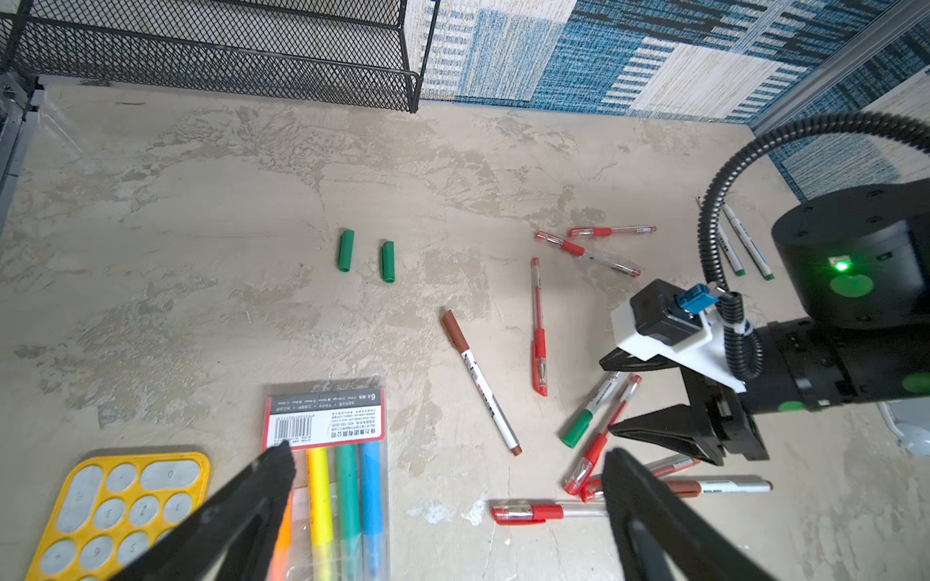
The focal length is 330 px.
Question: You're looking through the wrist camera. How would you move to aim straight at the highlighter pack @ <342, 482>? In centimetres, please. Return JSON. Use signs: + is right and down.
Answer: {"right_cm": -8.2, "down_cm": 15.2}

